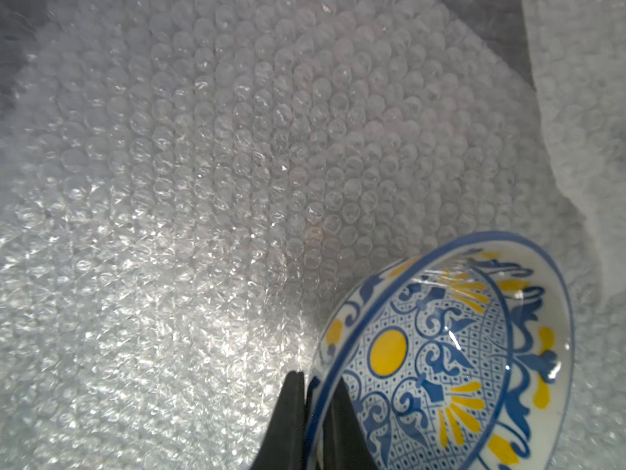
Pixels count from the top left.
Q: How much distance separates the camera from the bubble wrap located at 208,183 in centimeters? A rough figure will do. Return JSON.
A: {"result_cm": 12}
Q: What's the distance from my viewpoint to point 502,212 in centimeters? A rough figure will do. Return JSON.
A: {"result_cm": 14}
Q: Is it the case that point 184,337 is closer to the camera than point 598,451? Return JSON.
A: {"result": true}
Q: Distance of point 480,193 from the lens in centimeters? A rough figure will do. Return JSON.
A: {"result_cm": 14}
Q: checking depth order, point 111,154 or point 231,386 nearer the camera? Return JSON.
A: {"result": "point 111,154"}
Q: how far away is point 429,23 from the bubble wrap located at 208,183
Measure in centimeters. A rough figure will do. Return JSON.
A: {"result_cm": 13}
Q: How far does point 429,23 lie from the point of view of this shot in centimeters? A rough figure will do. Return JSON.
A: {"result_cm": 13}
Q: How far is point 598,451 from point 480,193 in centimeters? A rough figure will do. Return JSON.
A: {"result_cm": 17}
